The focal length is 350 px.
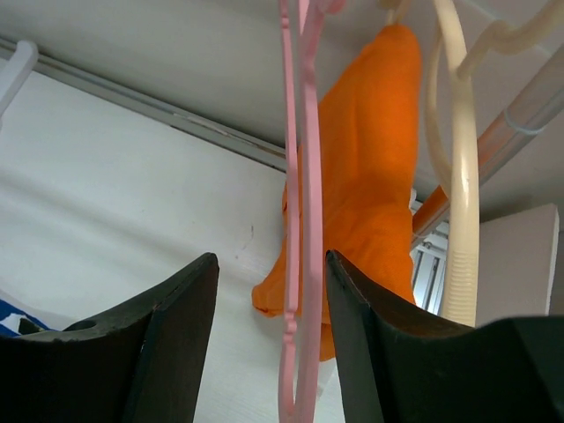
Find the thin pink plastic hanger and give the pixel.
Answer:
[292,167]

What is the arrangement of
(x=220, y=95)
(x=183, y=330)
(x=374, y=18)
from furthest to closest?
(x=220, y=95)
(x=374, y=18)
(x=183, y=330)

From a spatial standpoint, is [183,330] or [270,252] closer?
[183,330]

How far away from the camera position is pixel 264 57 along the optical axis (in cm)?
47.7

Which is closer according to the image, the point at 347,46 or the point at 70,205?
the point at 347,46

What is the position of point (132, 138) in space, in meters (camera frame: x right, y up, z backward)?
(-0.272, 0.135, -0.623)

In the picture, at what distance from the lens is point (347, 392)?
98 mm

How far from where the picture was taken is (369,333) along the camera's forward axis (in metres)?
0.07

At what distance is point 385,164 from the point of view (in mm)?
256

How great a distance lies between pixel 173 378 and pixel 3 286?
579mm

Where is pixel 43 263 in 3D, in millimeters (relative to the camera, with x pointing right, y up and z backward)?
(-369, -75, -529)

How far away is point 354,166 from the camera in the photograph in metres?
0.28

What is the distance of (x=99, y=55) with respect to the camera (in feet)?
2.00

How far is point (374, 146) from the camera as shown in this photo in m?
0.27

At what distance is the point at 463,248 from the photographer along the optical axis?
14.8cm

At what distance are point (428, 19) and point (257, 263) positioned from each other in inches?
15.47

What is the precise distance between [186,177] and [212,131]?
10.5 centimetres
